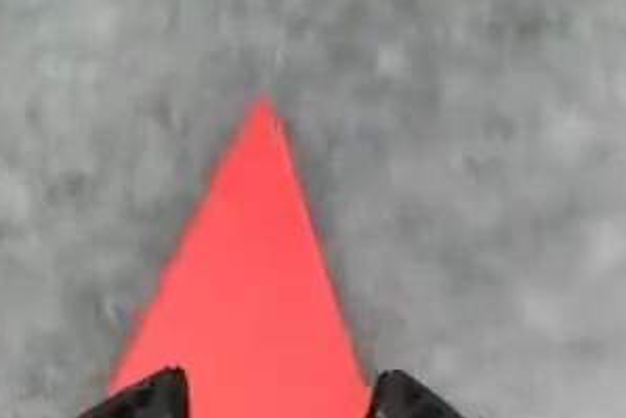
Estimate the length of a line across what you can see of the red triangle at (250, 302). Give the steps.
True span ≈ 3.8 cm
Edges: (129, 342), (329, 277)
Span in pixels = sqrt((329 - 129)^2 + (342 - 277)^2) = 210 px
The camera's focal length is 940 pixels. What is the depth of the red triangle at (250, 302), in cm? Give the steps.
Depth = focal length * true span / span in pixels = 940 * 3.8 / 210 = 17.0 cm
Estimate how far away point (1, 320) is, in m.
0.17
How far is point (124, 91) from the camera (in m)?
0.16
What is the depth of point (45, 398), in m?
0.18
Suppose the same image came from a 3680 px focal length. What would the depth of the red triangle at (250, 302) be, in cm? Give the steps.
Depth = focal length * true span / span in pixels = 3680 * 3.8 / 210 = 66.6 cm
